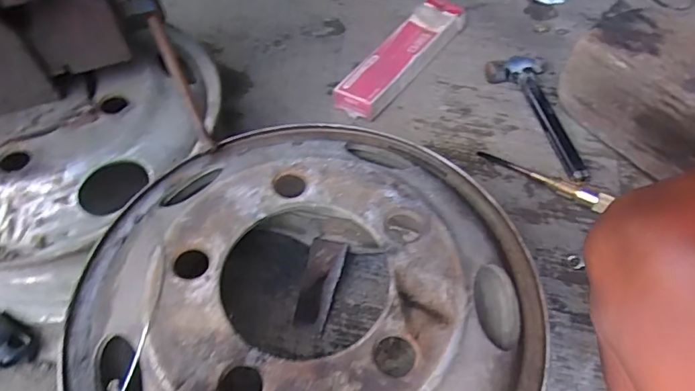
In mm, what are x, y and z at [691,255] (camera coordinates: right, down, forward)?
(187, 33, 260)

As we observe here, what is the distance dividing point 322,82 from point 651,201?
0.713 m

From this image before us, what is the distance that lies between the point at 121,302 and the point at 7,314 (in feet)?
1.053

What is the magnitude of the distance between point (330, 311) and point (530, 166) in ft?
1.292

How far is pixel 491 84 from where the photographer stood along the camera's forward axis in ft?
2.898

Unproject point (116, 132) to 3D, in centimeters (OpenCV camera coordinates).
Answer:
(-27.2, -7.5, 56.3)

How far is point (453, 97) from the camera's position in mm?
872

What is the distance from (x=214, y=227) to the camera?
1.484 ft

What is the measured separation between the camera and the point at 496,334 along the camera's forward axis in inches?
18.73

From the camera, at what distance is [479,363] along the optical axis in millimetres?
388

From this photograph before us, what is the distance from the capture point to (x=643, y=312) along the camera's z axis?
0.901 feet

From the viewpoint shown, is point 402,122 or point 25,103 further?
point 402,122

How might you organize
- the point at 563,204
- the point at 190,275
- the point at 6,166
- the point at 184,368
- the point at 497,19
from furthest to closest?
the point at 497,19 > the point at 563,204 > the point at 6,166 > the point at 190,275 > the point at 184,368

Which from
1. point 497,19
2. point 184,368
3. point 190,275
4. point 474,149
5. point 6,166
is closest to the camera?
point 184,368

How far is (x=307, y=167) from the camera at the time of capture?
1.638 ft

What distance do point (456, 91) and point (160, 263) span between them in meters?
0.635

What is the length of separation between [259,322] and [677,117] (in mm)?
635

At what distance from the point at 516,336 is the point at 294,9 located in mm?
844

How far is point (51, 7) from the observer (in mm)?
481

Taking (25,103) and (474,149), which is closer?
(25,103)

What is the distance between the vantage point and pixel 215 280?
0.422 meters

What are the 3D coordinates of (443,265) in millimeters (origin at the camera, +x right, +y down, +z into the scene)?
(85, 62, 427)

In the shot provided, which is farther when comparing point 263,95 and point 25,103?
point 263,95
